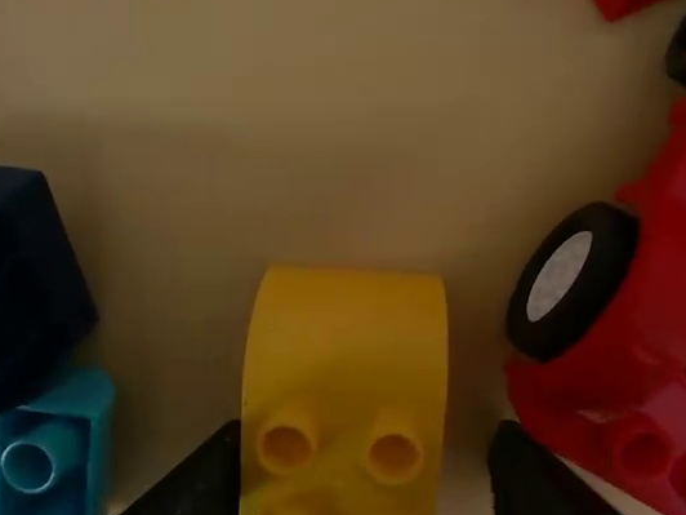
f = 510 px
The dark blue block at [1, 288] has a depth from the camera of 3.0 in.
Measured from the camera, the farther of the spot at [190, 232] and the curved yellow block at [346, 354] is the spot at [190, 232].
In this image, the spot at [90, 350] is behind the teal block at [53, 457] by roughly 0.8 in.
